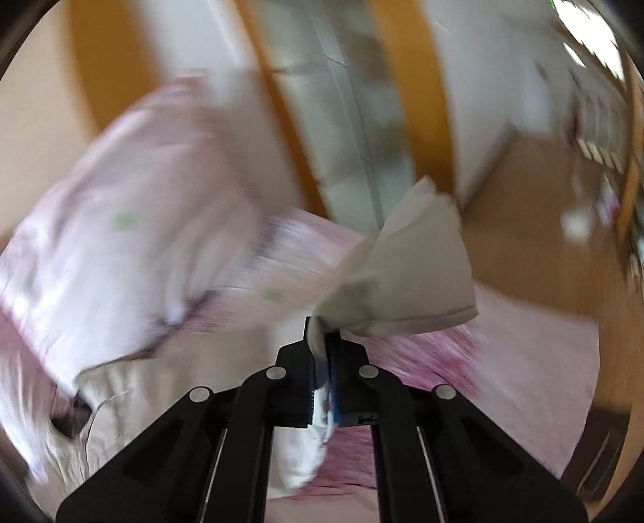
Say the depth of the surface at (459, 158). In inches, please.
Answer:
46.2 inches
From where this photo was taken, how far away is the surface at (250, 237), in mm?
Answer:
394 millimetres
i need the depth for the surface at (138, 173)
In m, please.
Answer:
0.208 metres
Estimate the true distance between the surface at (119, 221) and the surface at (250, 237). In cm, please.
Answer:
21.7 centimetres
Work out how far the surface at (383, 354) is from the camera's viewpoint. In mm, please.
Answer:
238 millimetres
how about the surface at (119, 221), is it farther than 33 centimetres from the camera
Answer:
no
